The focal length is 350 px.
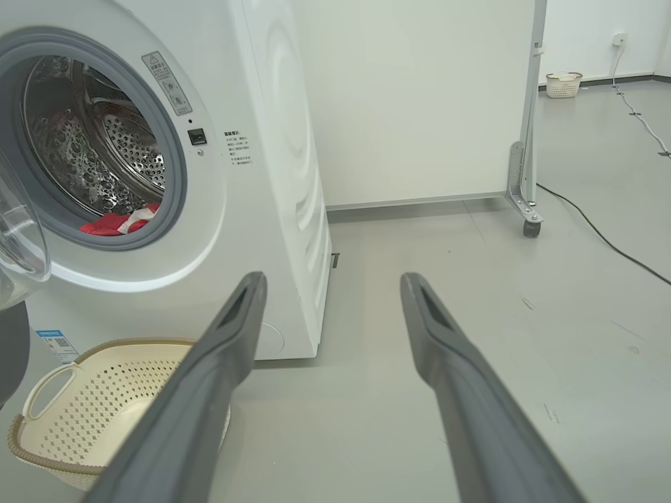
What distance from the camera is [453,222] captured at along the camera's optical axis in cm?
113.7

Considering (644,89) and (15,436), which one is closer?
(15,436)

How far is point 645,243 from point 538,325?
0.467 metres

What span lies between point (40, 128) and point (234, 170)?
364mm

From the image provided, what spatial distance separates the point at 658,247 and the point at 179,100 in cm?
112.5

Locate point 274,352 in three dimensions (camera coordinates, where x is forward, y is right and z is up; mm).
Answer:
(658, -122, -198)

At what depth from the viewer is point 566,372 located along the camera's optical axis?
605 millimetres

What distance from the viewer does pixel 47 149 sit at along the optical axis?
55.6 centimetres

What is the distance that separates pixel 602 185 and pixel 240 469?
4.618 feet

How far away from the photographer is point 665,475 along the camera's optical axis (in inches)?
17.21

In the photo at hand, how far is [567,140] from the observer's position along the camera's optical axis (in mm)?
1653

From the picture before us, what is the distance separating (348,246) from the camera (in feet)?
3.587

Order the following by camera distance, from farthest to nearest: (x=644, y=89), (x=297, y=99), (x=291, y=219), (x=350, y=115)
(x=644, y=89) → (x=350, y=115) → (x=297, y=99) → (x=291, y=219)

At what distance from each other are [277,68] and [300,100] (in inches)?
7.41

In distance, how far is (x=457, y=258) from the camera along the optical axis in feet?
3.154

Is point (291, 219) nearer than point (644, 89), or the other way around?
point (291, 219)

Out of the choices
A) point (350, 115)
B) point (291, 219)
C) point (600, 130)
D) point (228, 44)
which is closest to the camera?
point (228, 44)

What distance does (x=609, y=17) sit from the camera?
90.68 inches

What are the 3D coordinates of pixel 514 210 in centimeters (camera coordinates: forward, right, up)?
(114.8, 58.0, 13.3)

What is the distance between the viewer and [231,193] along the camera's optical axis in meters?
0.491

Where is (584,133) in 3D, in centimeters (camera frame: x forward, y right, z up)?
(170.2, 118.8, 56.3)

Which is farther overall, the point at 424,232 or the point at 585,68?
the point at 585,68

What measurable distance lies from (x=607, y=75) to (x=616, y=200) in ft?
6.547
